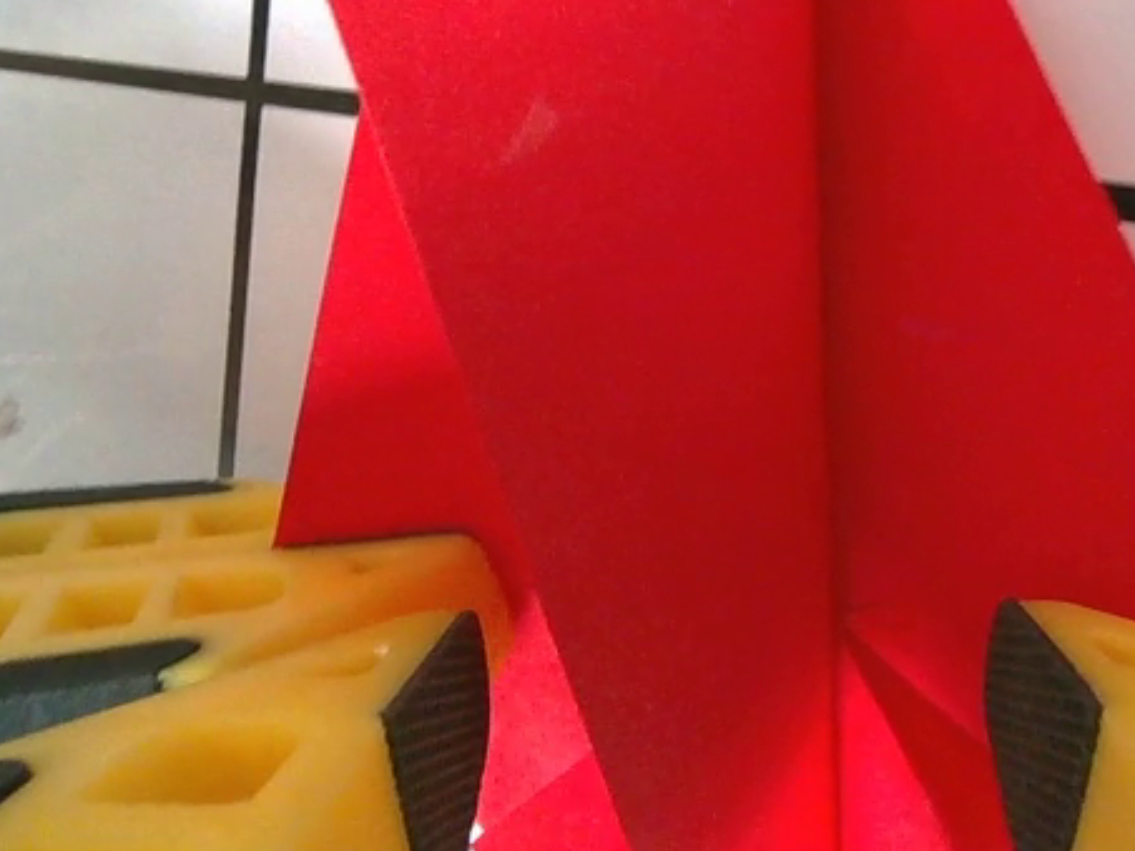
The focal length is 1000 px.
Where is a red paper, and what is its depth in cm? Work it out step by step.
Location: (812, 375)
Edge pixels: (314, 354), (1123, 249)
Apparent span = sqrt((1123 - 314)^2 + (354 - 249)^2) = 816 px
True span ≈ 8.7 cm
Distance from the camera = focal length * true span / apparent span = 1000 * 8.7 / 816 = 10.7 cm
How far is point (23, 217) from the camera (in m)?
0.19
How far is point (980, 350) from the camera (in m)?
0.10
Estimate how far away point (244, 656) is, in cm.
9.1
